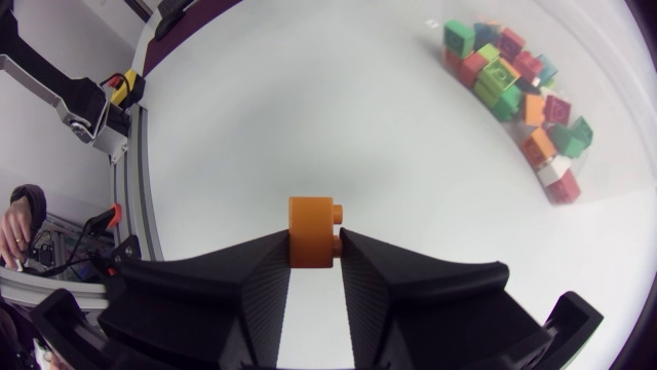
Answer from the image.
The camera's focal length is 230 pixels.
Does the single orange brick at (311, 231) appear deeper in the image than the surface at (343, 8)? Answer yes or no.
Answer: no
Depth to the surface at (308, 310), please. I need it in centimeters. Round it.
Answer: approx. 19 centimeters
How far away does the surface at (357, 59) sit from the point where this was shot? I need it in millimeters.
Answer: approx. 271 millimeters
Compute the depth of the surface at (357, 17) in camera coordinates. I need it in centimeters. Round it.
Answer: approx. 30 centimeters
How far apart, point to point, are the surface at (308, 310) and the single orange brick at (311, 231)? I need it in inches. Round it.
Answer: approx. 6 inches
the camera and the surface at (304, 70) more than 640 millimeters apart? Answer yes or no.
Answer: no
